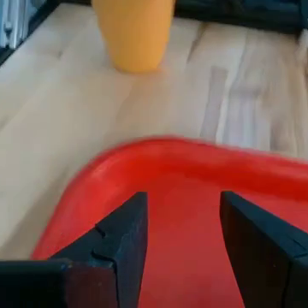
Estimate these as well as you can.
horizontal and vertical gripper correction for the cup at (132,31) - 0.036 metres left; 0.071 metres up
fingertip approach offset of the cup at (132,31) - 0.164 metres
